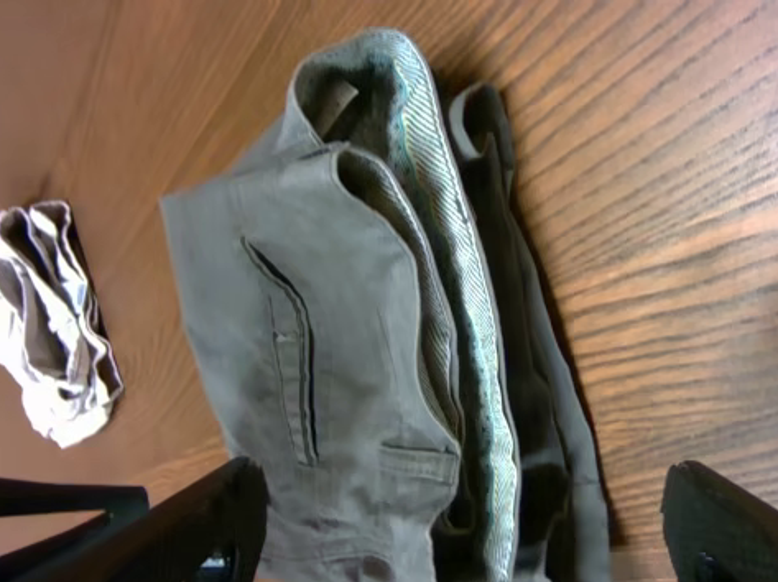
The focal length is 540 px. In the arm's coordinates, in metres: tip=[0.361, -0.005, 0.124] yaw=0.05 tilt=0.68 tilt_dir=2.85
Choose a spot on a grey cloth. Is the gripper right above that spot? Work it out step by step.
Grey cloth: at (561, 553)
Going straight down, the gripper lands at: (683, 325)
Gap right in the picture ≈ -0.037 m
Gap up in the picture ≈ -0.107 m
Picture right, in the arm's axes = (cos(yaw), sin(yaw)) = (cos(0.05), sin(0.05)) = (0.999, 0.050)
Picture up, in the arm's axes = (-sin(yaw), cos(yaw)) = (-0.050, 0.999)
Move = gap right × picture right + gap up × picture up = -0.037 × (0.999, 0.050) + (-0.107) × (-0.050, 0.999) = (-0.032, -0.109) m
New position = tip + move = (0.361, -0.005) + (-0.032, -0.109) = (0.329, -0.114) m
Distance to move = √((-0.032)² + (-0.109)²) = 0.114 m
Lined up (within 0.02 m)? 0.114 ≥ 0.02, so no
